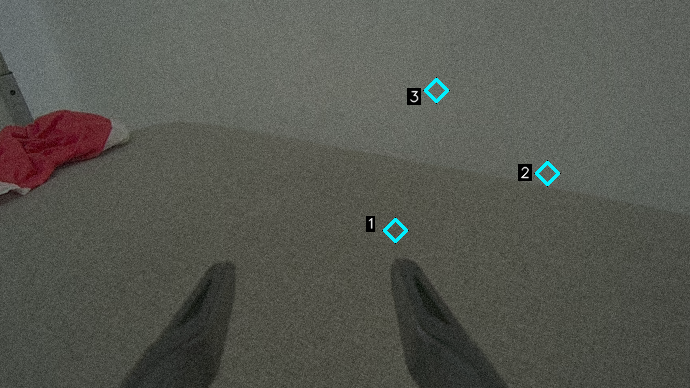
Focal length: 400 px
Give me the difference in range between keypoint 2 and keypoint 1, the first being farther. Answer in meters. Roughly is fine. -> 0.23 m.
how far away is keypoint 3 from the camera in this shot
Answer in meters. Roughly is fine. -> 0.56 m.
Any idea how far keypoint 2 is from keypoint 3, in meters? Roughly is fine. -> 0.18 m.
